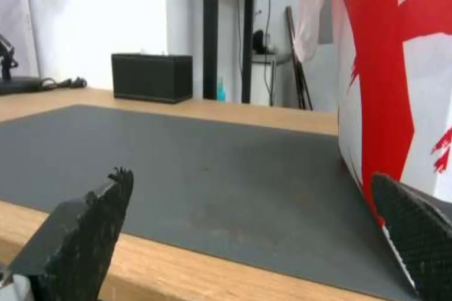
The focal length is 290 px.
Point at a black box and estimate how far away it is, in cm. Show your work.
Pixel: (144, 77)
Endpoints: (113, 76), (192, 80)
Apparent size = sqrt((192 - 113)^2 + (80 - 76)^2) = 79 px
Physical size: about 22.8 cm
Distance from the camera = focal length * physical size / apparent size = 290 * 22.8 / 79 = 83.7 cm
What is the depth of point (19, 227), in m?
0.281
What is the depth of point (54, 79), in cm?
106.6
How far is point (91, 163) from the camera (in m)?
0.413
